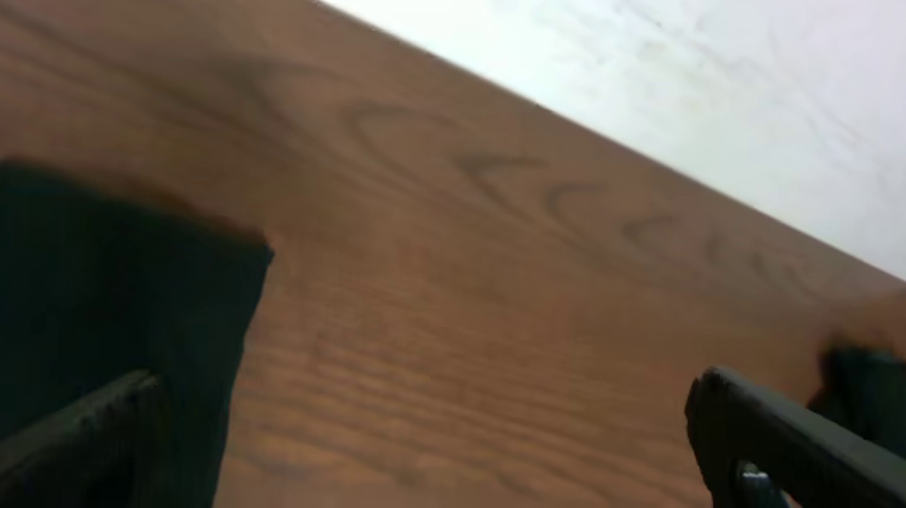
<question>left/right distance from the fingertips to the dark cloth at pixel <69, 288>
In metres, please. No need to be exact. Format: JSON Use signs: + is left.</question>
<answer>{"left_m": 0.18}</answer>
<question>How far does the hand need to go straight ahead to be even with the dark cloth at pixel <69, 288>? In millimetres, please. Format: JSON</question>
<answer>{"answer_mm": 153}</answer>
